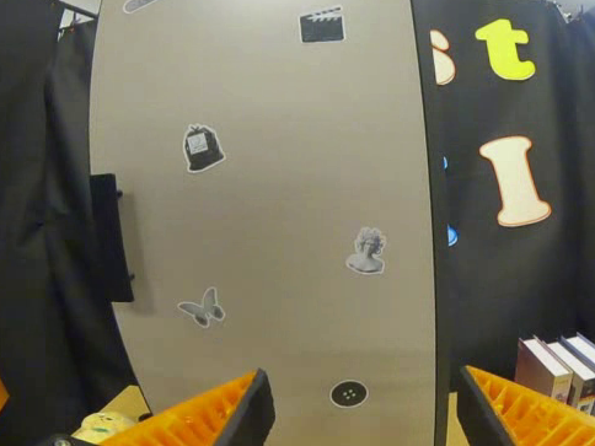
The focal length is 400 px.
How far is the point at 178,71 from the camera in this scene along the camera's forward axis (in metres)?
0.320

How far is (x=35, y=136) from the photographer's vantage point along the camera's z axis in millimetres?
862

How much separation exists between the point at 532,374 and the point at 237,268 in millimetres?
498

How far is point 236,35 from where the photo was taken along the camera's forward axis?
0.312m

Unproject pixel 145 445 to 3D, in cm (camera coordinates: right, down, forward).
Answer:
(-4.8, 7.5, 9.3)

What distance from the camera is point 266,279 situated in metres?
0.343

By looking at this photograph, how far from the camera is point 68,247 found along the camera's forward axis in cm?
90.6

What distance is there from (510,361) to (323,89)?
0.986m

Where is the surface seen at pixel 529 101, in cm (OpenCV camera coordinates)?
(70.7, -42.7, 100.1)

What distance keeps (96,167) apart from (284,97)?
0.630ft

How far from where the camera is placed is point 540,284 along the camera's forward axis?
915mm

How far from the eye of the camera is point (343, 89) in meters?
0.315

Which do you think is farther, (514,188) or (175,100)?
(514,188)

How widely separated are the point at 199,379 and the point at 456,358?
0.806 metres

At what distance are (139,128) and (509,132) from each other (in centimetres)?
103.9

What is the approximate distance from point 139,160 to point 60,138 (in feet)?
2.664

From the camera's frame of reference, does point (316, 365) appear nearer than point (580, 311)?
Yes

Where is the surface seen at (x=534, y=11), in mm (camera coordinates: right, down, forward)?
(838, -885, 1043)

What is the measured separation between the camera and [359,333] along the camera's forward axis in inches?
13.67

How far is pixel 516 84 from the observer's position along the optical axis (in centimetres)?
101.8

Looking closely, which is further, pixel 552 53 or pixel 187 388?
pixel 552 53
